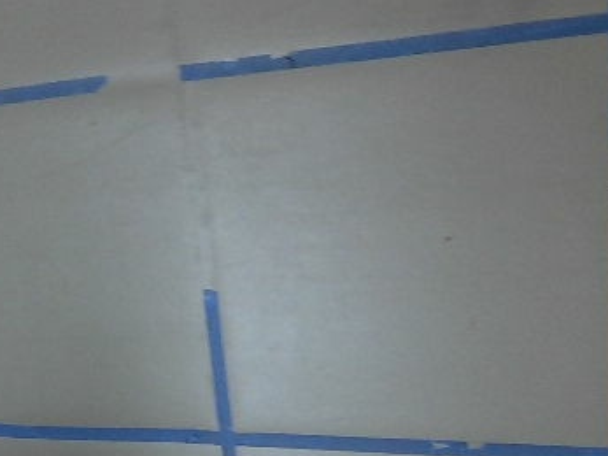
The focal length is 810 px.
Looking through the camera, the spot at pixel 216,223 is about 517 millimeters away.
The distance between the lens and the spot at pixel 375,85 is 477 millimeters.
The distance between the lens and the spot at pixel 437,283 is 484 millimeters.
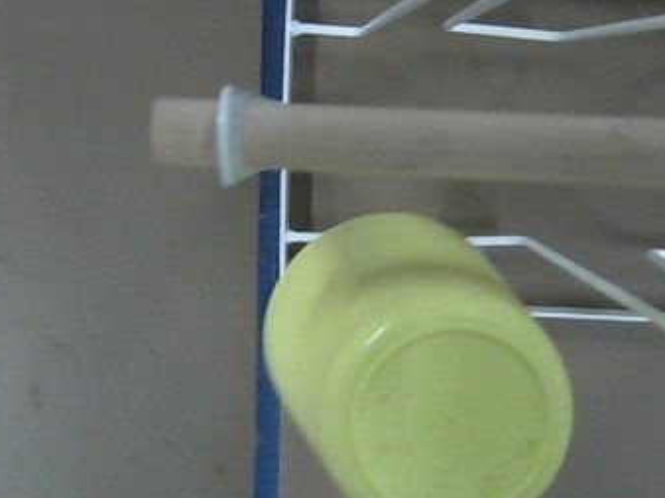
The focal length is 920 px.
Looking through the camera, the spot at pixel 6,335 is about 365 millimeters away.
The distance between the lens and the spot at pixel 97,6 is 348 millimeters.
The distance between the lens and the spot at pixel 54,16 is 349 millimeters.
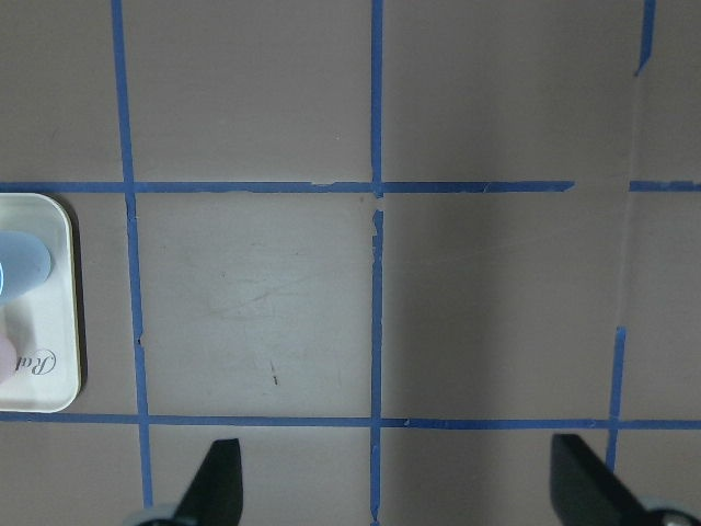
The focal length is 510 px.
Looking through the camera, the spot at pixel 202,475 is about 124 millimeters away.
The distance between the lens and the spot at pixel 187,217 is 496 millimeters.
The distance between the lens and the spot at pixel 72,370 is 519 millimeters.
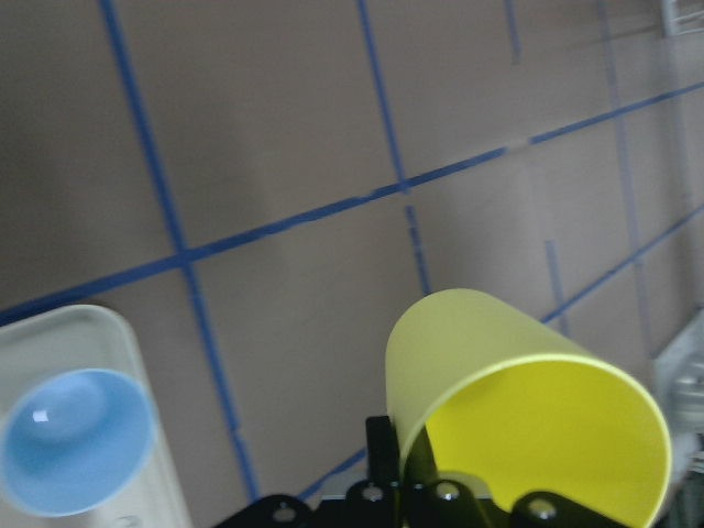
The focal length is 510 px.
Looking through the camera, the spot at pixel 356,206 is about 503 millimeters away.
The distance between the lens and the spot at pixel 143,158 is 381 millimeters.
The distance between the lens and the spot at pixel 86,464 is 307 millimeters.
